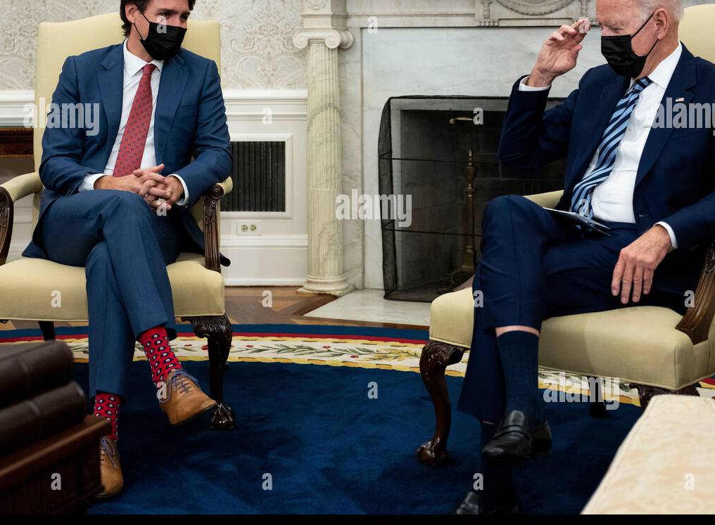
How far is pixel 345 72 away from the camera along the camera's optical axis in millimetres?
4709

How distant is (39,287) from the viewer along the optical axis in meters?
2.70

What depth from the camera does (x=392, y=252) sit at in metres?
4.63

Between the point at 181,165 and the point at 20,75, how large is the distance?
2296 mm

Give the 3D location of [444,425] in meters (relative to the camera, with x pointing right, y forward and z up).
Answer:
(0.23, 2.55, -0.43)

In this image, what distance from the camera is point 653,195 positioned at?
2391mm

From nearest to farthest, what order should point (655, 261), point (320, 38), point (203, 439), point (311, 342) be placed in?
point (655, 261), point (203, 439), point (311, 342), point (320, 38)

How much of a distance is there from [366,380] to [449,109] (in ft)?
5.52

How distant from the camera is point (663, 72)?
248 cm

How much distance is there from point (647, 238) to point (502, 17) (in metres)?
2.42

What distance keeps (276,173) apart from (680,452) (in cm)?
388

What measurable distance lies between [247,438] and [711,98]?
5.07 ft

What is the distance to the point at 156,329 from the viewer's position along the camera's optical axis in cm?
254

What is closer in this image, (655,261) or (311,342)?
(655,261)

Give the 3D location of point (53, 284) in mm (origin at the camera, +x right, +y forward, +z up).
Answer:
(-834, 2698, -60)

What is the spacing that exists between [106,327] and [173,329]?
0.17m

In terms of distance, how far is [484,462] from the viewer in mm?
2099

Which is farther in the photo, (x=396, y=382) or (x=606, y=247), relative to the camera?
(x=396, y=382)

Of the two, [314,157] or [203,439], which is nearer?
[203,439]

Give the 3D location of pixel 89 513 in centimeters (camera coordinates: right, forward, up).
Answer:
(-62, 230, -58)

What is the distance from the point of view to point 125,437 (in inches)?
110

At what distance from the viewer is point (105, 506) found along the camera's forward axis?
233cm

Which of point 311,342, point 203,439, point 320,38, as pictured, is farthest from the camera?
point 320,38
